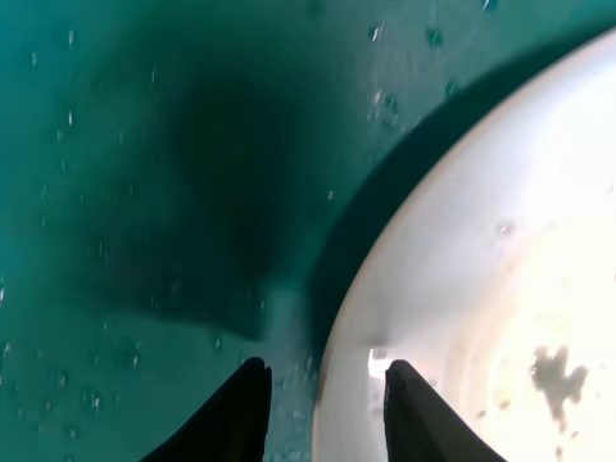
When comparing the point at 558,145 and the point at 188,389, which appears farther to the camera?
the point at 188,389

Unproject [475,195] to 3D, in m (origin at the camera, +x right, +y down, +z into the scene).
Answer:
(0.038, -0.008, 0.093)

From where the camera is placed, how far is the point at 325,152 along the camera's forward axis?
95 mm

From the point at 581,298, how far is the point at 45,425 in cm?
14.4

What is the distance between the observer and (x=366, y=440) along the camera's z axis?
11.4cm

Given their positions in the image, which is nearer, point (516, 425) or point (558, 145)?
point (558, 145)

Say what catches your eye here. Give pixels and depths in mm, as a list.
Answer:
- large turquoise rectangular plastic tray (69,194): 97 mm
- small round white plastic plate (557,257): 97 mm

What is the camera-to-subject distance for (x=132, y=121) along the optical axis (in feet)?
0.30

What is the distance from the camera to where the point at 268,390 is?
0.337 feet

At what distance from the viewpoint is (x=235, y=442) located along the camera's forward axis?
66 millimetres

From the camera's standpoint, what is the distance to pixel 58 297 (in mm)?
104

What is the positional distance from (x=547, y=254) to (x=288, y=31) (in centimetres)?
7.8

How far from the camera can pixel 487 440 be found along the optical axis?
114mm

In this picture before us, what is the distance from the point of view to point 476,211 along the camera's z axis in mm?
94

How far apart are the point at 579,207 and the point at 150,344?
0.11m

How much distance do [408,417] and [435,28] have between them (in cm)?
7.8

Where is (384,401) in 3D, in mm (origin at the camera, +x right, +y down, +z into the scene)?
(21, 46, 111)
